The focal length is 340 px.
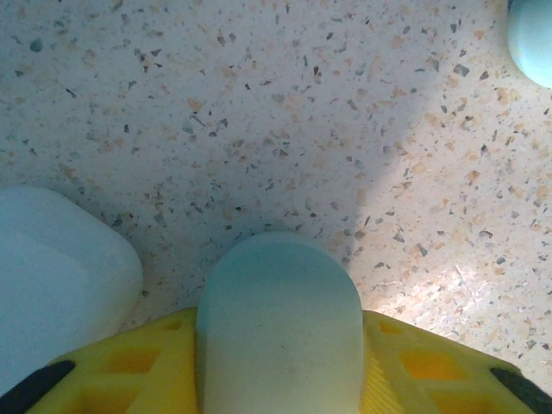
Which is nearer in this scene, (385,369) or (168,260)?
(385,369)

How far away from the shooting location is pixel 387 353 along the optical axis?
0.07m

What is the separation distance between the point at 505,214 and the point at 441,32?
0.198 ft

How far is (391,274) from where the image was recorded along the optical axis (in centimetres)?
10.6

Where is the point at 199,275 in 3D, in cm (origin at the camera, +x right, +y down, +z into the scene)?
(-2.3, 2.1, 10.0)

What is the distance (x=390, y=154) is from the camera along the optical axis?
102 millimetres

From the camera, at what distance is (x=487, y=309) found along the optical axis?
0.360 feet

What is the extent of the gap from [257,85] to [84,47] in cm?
4.9

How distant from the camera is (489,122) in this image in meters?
0.10

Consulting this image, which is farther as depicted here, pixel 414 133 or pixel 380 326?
pixel 414 133

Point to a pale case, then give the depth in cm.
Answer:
[279, 320], 7.3 cm

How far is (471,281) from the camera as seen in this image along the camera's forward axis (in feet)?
0.35

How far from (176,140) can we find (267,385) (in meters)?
0.07

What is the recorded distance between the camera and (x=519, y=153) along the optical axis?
0.346ft

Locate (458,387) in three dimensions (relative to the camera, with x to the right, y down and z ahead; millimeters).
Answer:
(30, 30, 55)

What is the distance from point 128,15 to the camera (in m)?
0.09

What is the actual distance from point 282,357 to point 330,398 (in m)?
0.01
